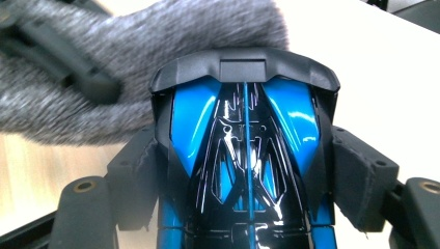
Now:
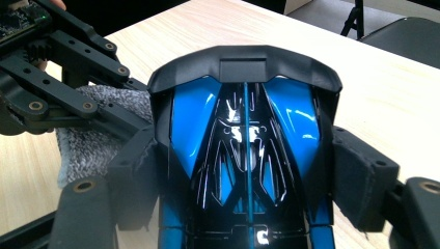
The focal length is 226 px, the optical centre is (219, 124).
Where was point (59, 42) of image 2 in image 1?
out of view
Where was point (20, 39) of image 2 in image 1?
out of view
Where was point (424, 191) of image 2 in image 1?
on the gripper
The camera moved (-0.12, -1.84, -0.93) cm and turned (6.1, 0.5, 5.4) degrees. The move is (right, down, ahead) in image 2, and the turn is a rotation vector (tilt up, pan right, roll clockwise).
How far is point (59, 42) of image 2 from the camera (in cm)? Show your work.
In image 1: out of view, so can't triangulate
Depth ≈ 13.4 cm
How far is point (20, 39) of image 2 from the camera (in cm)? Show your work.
In image 1: out of view, so can't triangulate
Depth ≈ 12.2 cm
